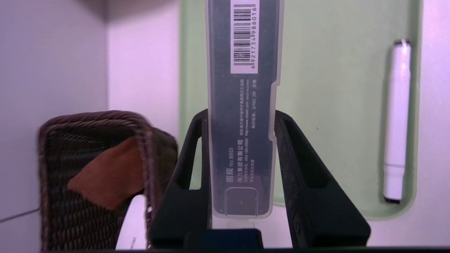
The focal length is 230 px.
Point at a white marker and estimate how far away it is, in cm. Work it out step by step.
Pixel: (400, 74)
Edges: (392, 202), (401, 39)
Apparent span = sqrt((401 - 392)**2 + (202 - 39)**2) = 163 px
Actual span ~ 15.7 cm
Depth = focal length * actual span / apparent span = 230 * 15.7 / 163 = 22.2 cm
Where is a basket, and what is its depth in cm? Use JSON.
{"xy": [82, 226], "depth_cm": 33.9}
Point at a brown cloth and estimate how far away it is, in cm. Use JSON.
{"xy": [108, 181], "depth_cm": 28.8}
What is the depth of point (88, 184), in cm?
29.4
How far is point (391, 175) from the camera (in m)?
0.215
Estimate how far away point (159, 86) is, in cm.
34.6
